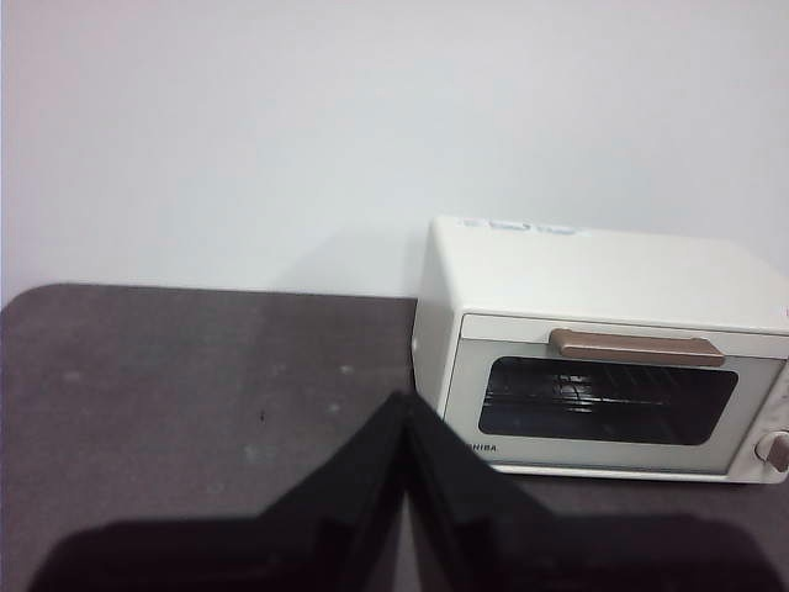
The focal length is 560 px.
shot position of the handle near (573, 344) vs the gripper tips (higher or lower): Higher.
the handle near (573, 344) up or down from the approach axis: Down.
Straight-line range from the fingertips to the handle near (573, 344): 34 cm.
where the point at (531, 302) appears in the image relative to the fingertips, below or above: Above.
